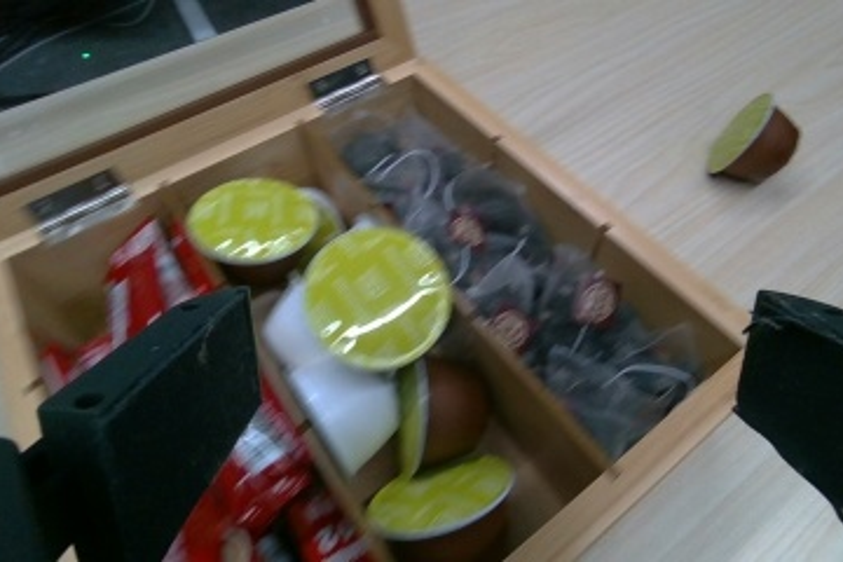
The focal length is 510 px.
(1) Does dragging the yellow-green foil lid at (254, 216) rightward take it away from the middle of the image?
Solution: no
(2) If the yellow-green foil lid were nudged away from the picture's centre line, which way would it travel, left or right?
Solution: left
